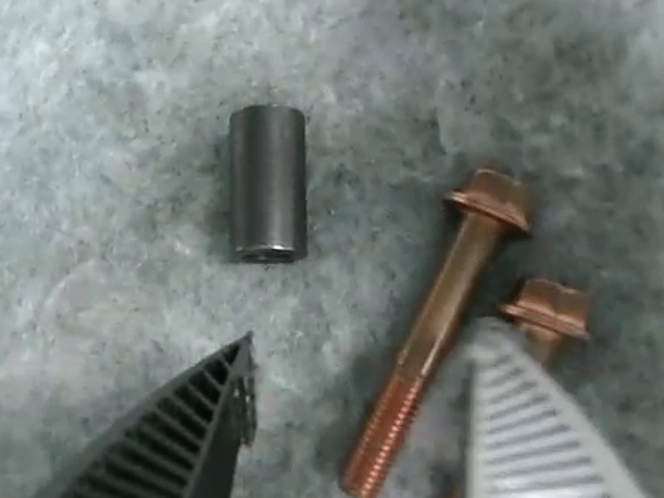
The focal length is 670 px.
A string stretched from the loose sleeve near (269, 184) to the surface at (142, 434) would measure 6.4 centimetres.
Of the surface at (142, 434) and the loose sleeve near (269, 184), the more remote from the camera is the loose sleeve near (269, 184).
The surface at (649, 103) and the copper bolts near (433, 328) are 6.8 centimetres apart.
The depth at the copper bolts near (433, 328) is 14.0 centimetres.
The estimated depth of the surface at (411, 46) from the camera is 16.1 centimetres.
Relative to the camera, the surface at (649, 103) sits at a depth of 15.0 centimetres.
In this image, the depth of the surface at (434, 222) is roughly 15.2 centimetres.
The straight-line distance between the surface at (487, 38) and the surface at (411, 46) is 1.7 centimetres.
